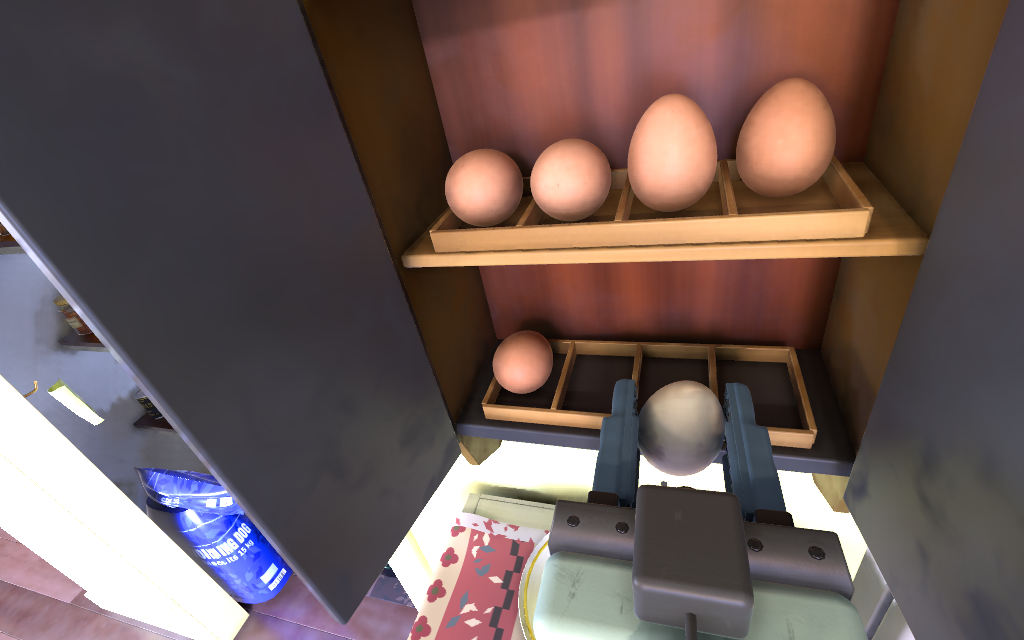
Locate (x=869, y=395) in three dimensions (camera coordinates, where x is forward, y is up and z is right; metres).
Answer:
(0.247, -0.039, 0.186)

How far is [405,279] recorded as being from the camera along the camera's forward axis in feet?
0.904

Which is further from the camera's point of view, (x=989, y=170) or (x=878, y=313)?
(x=878, y=313)

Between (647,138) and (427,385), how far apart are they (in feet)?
0.588

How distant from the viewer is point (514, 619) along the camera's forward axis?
1.436 ft

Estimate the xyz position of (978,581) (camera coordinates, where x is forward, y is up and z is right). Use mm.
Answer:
(159, -87, 156)

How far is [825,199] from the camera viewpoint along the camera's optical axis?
9.08 inches

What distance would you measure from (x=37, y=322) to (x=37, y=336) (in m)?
0.045

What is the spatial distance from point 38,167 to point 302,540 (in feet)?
0.553

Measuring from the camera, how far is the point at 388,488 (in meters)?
0.263

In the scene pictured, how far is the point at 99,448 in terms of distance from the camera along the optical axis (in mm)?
1681

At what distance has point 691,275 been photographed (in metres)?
0.329

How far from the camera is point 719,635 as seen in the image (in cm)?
13.6

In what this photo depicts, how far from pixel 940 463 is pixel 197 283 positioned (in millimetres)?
271

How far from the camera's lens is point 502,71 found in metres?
0.286

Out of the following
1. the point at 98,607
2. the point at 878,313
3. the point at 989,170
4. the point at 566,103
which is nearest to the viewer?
the point at 989,170

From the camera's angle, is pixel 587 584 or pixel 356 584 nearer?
pixel 587 584

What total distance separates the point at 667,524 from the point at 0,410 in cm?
147.3

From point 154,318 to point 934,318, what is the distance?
0.870 feet

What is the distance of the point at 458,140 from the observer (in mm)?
319

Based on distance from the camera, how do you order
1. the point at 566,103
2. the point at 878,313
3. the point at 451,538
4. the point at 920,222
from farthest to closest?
the point at 451,538 > the point at 566,103 > the point at 878,313 > the point at 920,222

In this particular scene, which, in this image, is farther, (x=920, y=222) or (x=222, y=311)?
(x=920, y=222)

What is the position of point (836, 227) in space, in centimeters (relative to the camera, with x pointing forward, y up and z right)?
(19.7, 3.8, 13.5)
